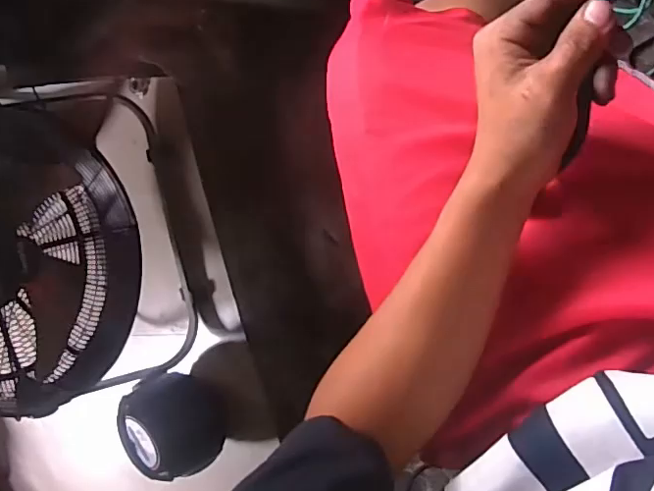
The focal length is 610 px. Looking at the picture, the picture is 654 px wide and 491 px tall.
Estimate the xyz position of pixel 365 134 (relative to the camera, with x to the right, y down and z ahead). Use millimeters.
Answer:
(27, -78, 424)

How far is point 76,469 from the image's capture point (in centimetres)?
181.2

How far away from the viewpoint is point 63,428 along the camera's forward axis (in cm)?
181.5

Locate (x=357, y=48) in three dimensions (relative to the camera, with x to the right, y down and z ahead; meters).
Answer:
(0.024, -0.148, 0.443)

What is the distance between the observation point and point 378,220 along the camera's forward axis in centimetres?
41.9

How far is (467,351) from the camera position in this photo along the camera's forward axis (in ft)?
1.18

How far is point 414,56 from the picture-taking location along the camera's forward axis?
42.5 centimetres

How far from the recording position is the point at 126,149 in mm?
1203

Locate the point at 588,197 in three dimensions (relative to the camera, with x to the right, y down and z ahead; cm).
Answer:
(17.2, -2.8, 37.3)

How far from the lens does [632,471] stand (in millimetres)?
266

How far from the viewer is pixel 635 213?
0.35m

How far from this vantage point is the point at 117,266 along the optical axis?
1187 millimetres
